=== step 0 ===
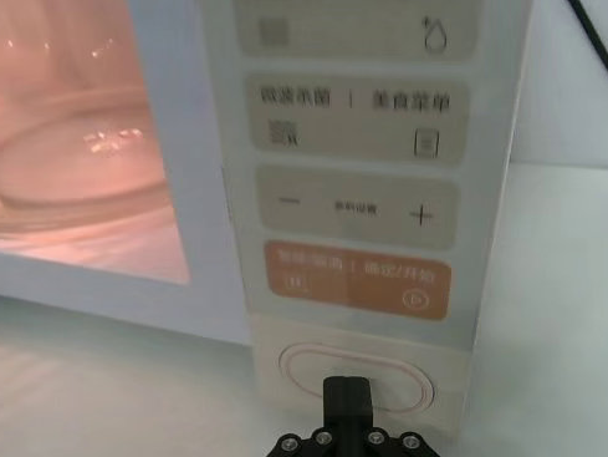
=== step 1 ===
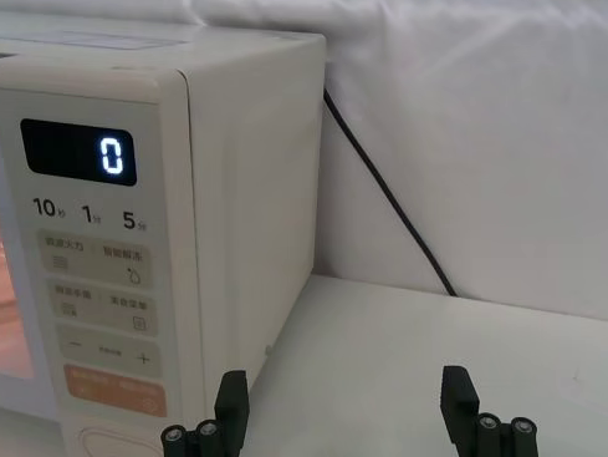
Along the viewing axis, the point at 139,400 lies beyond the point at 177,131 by 0.058 metres.
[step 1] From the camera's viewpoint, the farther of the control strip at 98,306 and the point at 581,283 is the point at 581,283.
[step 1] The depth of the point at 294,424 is 0.360 metres.
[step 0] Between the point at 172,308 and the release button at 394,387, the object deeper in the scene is the point at 172,308.
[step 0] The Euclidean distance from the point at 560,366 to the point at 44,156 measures 0.348 metres.
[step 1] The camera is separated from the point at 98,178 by 0.211 metres.
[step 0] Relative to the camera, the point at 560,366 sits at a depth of 0.230 metres.
